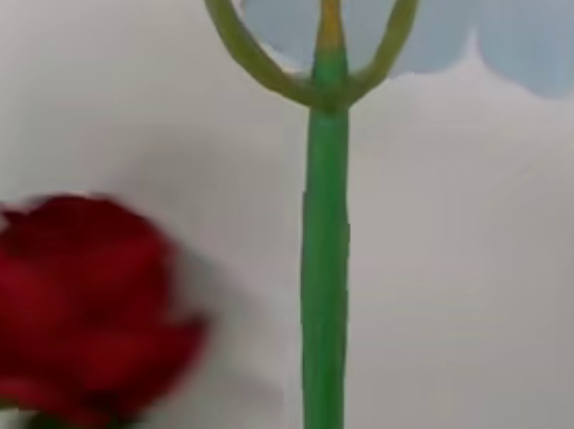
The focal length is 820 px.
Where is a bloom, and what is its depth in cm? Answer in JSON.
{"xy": [77, 311], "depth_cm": 23.2}
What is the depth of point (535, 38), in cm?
25.0
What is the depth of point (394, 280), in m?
0.258
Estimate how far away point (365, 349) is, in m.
0.259
